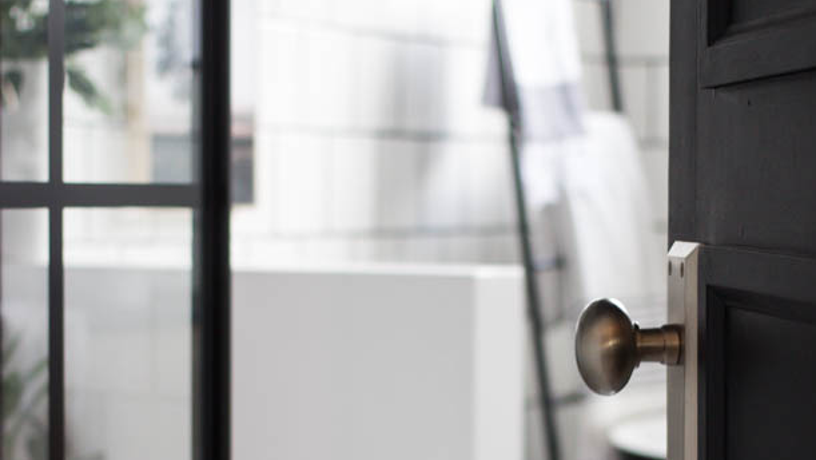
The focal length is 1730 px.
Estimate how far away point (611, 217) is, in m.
3.031
